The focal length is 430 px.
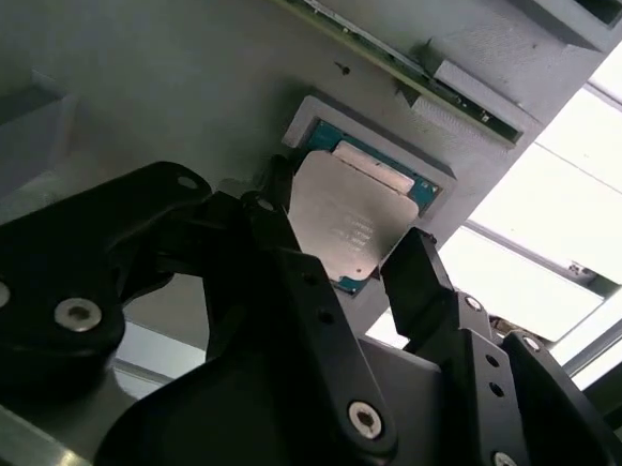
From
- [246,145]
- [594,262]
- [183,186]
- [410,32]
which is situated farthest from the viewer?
[594,262]

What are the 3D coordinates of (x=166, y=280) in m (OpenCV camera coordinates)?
(-0.035, 0.011, 0.103)

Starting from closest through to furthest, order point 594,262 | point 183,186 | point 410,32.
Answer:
point 183,186 → point 410,32 → point 594,262

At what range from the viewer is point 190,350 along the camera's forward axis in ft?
0.700

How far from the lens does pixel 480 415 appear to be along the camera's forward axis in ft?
0.244

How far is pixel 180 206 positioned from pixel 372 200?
67mm

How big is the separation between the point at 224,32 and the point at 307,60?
27mm

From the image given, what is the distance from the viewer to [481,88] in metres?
0.115

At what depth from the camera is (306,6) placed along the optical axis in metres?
0.110

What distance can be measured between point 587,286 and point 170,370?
20.4 cm

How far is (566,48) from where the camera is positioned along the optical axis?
125 millimetres

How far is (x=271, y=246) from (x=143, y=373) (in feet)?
0.551

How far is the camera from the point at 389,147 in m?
0.134

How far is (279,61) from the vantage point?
13.3 cm

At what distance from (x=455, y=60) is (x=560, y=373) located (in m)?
0.093

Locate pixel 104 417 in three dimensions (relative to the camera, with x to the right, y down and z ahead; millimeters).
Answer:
(-30, 26, 61)

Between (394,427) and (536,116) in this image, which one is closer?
(394,427)

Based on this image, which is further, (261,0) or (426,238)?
(426,238)

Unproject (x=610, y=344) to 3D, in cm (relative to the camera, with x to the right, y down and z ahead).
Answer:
(14.0, 5.2, 19.3)

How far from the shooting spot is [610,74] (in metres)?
0.135

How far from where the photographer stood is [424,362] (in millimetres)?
94

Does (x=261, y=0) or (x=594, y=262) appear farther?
(x=594, y=262)

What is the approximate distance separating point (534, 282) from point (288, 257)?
134 mm
